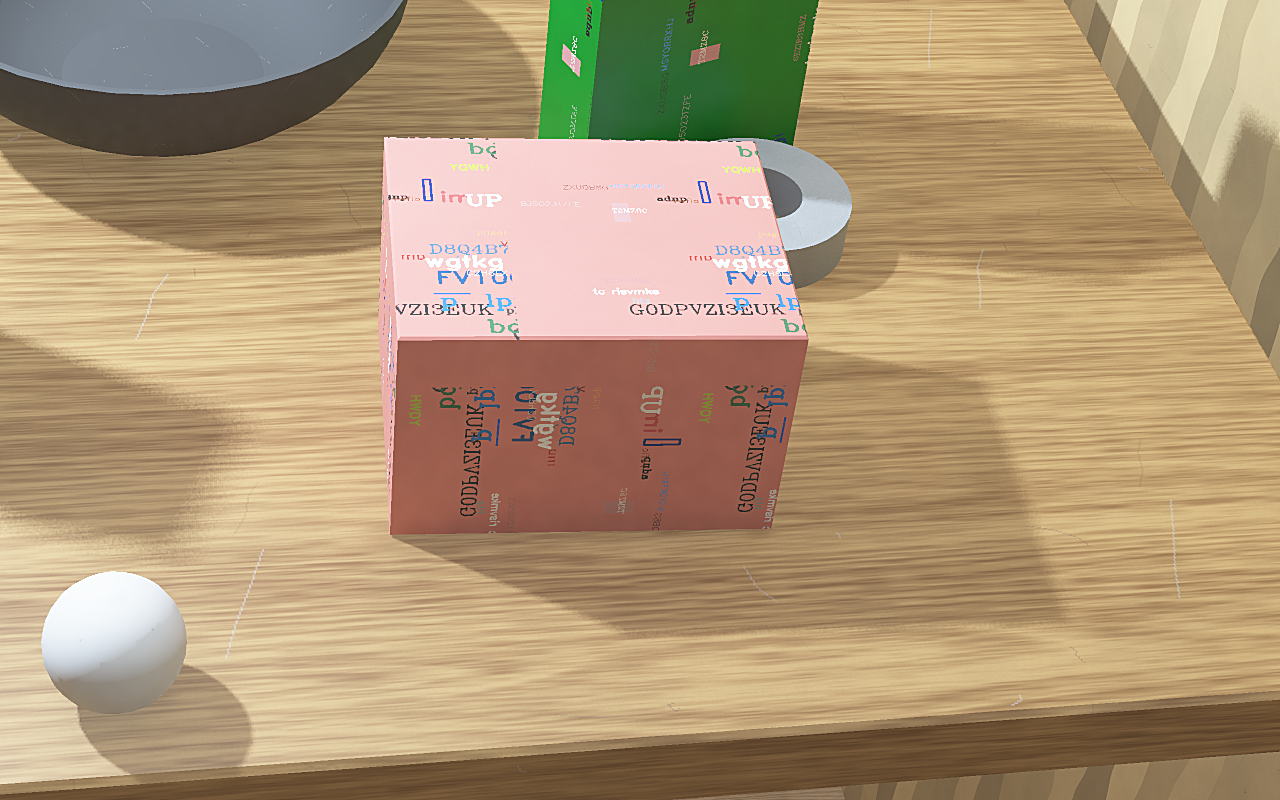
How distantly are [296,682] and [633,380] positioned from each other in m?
0.132

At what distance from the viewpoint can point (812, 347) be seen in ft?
2.604

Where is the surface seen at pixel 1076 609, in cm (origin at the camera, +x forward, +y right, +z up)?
(71.1, 13.7, -6.6)

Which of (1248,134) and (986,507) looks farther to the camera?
(1248,134)

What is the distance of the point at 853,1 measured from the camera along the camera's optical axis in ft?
3.176

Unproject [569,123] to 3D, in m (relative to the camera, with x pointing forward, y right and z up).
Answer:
(0.827, -0.026, 0.101)

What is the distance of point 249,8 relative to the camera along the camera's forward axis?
90.5cm

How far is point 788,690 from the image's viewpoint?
0.674 m

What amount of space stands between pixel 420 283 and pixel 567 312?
4.5 cm

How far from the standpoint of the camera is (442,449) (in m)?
0.682

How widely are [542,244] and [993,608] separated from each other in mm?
181

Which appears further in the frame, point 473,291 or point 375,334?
point 375,334

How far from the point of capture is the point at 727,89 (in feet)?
2.760

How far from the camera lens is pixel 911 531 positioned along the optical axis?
730 millimetres

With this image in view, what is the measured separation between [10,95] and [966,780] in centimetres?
72.0

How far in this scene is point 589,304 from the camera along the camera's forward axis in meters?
0.670

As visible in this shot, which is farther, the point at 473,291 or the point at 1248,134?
the point at 1248,134
